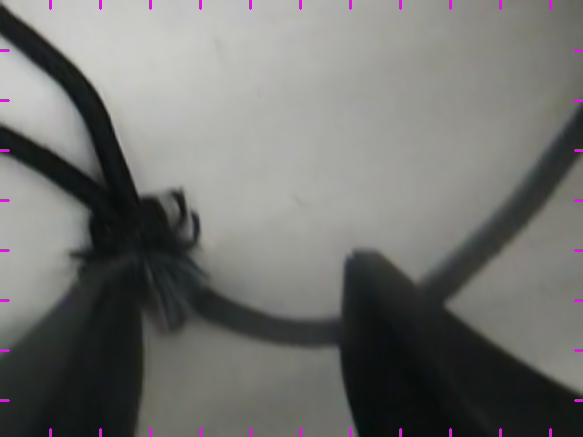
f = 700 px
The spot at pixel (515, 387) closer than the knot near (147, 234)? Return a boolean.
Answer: True
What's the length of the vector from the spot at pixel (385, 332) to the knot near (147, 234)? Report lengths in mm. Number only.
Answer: 103
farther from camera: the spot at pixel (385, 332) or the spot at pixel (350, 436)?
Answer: spot at pixel (350, 436)
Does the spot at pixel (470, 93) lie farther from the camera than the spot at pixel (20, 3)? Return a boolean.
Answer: True
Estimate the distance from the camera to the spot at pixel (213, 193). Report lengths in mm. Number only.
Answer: 196
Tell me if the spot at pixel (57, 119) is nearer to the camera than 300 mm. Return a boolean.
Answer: True
